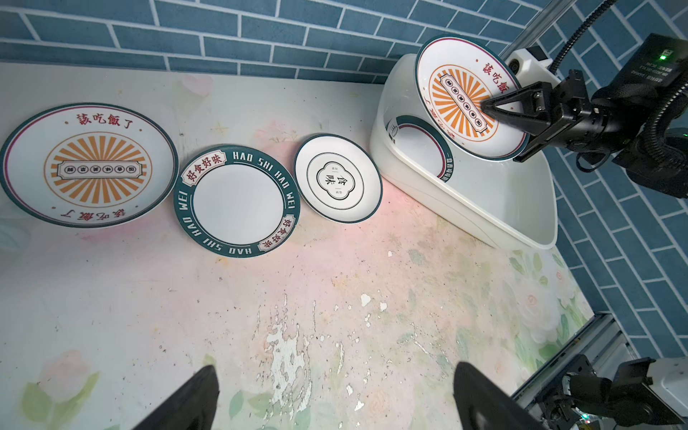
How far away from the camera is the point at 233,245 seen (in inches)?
13.92

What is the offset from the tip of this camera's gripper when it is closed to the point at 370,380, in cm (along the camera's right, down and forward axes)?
(5.2, 16.4, 27.1)

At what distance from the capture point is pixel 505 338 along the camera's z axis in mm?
490

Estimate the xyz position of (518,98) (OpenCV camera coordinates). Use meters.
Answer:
(0.240, -0.161, 0.317)

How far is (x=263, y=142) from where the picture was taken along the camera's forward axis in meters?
0.436

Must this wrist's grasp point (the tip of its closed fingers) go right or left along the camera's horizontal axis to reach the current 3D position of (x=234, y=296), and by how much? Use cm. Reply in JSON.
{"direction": "left", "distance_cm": 14.3}

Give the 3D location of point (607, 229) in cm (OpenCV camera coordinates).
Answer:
(70.0, -0.1, 62.1)

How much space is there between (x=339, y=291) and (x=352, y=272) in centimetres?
3.9

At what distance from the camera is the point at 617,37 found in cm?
54.9

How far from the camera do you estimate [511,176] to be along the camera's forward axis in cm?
65.1

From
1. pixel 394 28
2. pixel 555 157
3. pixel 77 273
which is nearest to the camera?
pixel 77 273

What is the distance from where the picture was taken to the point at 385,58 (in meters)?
0.574

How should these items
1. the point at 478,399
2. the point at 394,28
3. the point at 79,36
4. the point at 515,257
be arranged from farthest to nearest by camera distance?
the point at 515,257, the point at 394,28, the point at 79,36, the point at 478,399

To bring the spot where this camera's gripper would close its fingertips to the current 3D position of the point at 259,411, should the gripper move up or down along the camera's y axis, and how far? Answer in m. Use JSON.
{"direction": "down", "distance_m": 0.164}

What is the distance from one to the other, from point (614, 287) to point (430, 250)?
561 millimetres

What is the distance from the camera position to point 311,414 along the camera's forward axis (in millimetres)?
323

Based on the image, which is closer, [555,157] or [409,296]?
[409,296]

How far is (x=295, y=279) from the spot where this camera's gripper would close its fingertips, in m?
0.287

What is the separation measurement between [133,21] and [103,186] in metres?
0.246

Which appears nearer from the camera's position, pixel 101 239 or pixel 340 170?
pixel 101 239

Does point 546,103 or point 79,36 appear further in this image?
point 79,36

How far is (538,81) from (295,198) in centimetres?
36.5

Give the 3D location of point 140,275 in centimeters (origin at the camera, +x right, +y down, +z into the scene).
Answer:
(-24.8, 5.4, 30.6)

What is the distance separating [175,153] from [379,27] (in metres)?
0.463

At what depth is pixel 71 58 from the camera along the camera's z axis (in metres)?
0.376

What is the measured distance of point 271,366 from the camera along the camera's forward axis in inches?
12.77

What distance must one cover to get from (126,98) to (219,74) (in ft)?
0.549
